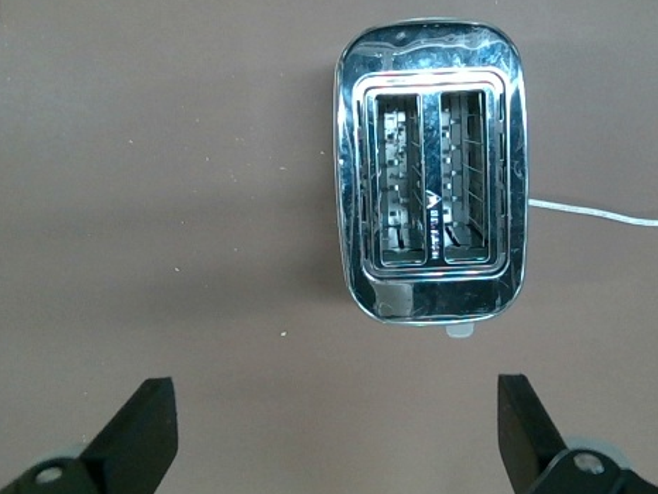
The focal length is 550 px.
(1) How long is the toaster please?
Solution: Taking its longest dimension, the toaster measures about 245 millimeters.
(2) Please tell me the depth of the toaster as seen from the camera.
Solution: The camera is separated from the toaster by 443 millimeters.
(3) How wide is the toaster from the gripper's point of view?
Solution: From the image, the width of the toaster is estimated at 154 millimeters.
